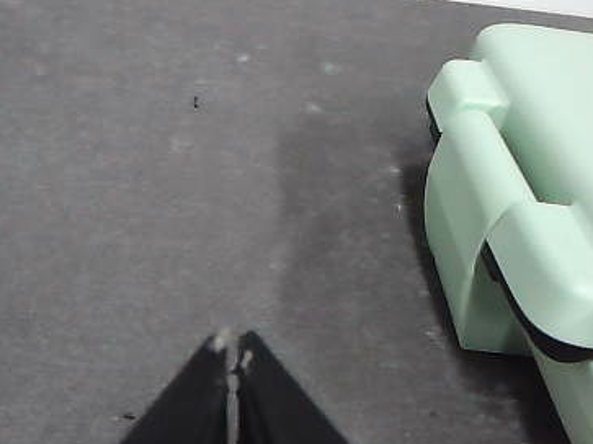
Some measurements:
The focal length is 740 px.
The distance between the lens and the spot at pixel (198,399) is 3.8 inches.
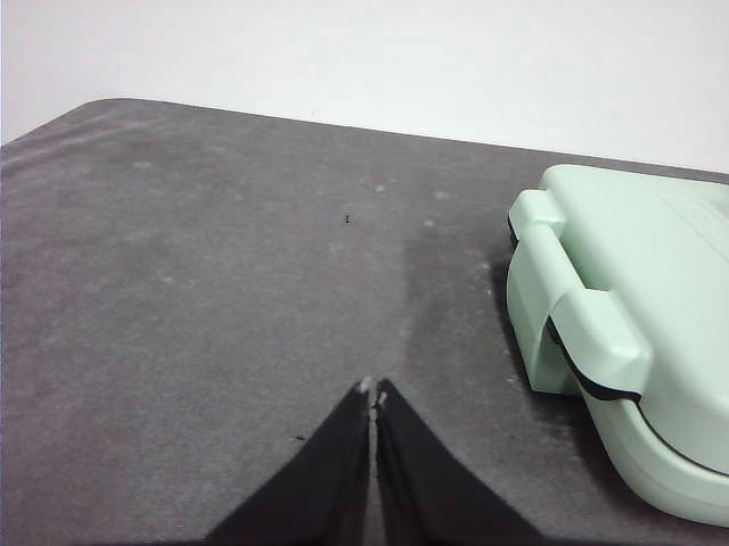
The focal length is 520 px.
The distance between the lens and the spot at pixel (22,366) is 10.7 inches.
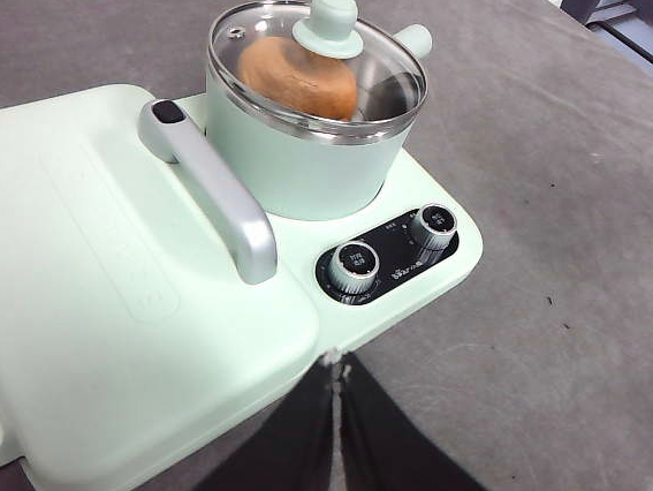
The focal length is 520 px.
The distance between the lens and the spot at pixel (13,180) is 12.9 inches.
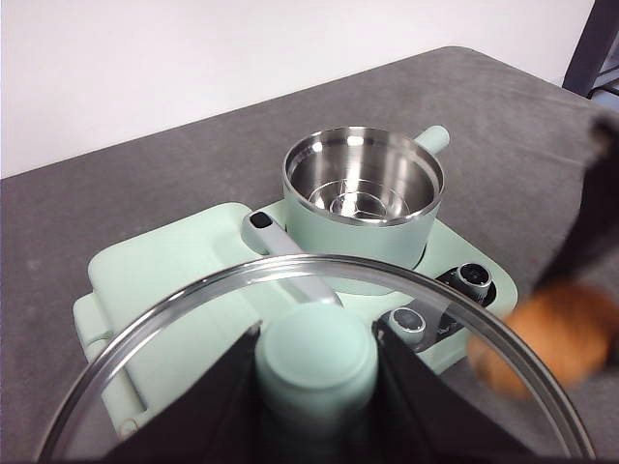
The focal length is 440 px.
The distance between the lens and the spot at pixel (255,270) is 6.4 inches.
